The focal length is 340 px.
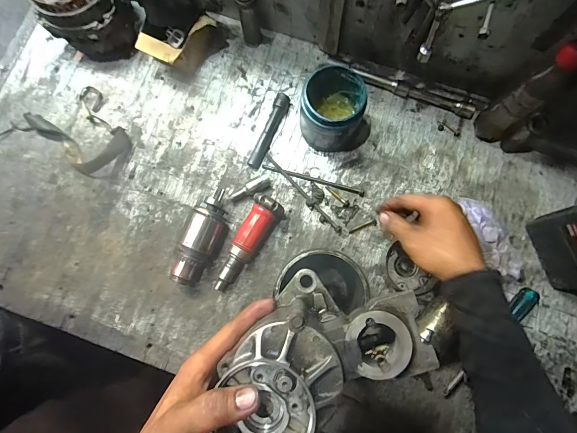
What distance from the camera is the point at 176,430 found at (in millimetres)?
240

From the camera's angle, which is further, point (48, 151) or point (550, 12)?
point (48, 151)

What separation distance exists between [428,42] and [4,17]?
85.7 cm

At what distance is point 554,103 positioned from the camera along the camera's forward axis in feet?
1.574

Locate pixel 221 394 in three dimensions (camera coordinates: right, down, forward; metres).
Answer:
(-0.048, 0.127, 0.243)

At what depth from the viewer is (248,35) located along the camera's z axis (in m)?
0.597

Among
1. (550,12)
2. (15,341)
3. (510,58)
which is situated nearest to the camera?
(550,12)

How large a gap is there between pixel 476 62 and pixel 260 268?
45.5 cm

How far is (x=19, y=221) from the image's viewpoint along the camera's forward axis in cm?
55.1

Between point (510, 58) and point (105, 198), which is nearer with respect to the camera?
point (510, 58)

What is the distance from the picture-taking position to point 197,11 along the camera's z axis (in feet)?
1.766

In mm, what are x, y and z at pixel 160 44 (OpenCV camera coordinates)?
(-194, -261, 526)

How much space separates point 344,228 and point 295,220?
0.261ft

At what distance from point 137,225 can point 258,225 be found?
0.203m

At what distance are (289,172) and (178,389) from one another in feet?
1.183

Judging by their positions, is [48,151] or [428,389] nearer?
[428,389]

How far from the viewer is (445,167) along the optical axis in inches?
22.09

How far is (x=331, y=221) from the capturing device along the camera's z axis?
0.542 m

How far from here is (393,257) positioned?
0.526 meters

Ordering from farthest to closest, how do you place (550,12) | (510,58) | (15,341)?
(15,341) > (510,58) > (550,12)

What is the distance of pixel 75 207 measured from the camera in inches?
22.09

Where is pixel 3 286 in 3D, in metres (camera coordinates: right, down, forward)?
(-0.441, 0.108, 0.534)

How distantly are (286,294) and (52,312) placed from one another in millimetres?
401
